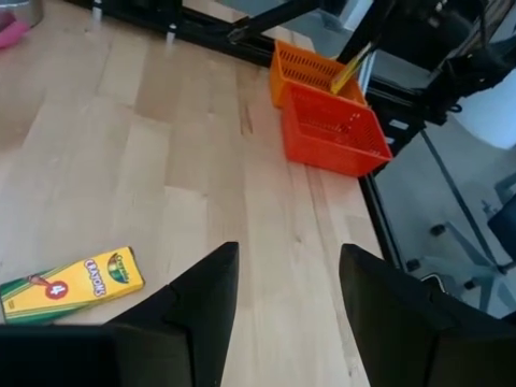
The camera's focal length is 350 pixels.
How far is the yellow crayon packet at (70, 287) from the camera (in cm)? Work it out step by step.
Real size ~ 3.8 cm
Edge pixels: (64, 266), (77, 310)
Size in the image = sqrt((77 - 64)**2 + (310 - 266)**2) = 46 px
Distance from the camera = focal length * real size / size in the image = 350 * 3.8 / 46 = 28.9 cm
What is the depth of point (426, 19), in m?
0.46
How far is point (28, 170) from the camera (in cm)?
32.8
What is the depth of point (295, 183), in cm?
46.8
